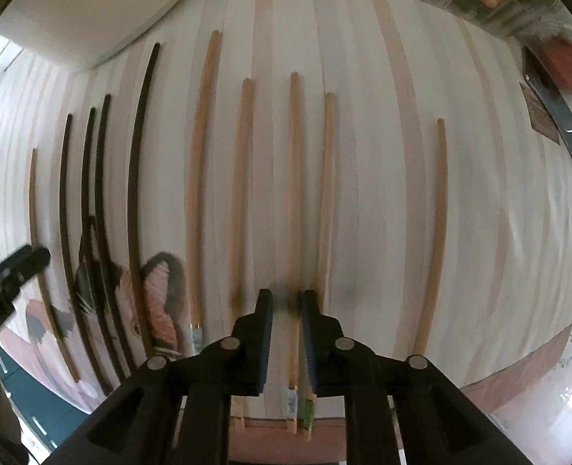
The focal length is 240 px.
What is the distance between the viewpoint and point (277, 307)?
4.86 inches

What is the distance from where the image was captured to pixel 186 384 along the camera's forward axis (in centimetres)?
5.9

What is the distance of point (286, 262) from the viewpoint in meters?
0.131

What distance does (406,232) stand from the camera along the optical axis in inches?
4.62

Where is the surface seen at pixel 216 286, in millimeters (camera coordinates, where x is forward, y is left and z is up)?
(124, 38, -29)

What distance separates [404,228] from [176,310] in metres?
0.138

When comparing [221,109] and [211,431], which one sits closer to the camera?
[211,431]

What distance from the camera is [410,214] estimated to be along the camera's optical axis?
117 mm

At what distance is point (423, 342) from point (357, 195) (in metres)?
0.101

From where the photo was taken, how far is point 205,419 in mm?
42

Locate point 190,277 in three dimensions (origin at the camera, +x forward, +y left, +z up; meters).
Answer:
(0.121, 0.052, -0.024)

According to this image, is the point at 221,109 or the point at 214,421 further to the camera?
the point at 221,109

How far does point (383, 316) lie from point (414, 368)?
0.211 ft

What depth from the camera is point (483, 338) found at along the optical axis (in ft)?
0.398

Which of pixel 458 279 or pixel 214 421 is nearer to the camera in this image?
pixel 214 421

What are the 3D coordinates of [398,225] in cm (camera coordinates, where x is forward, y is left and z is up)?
(11.7, -6.0, 0.4)

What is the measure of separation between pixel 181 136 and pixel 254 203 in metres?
0.059

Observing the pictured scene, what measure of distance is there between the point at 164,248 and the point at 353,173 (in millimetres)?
114

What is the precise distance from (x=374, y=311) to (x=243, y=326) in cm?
7.4

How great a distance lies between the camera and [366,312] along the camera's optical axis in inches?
4.85

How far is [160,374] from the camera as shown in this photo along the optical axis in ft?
0.189
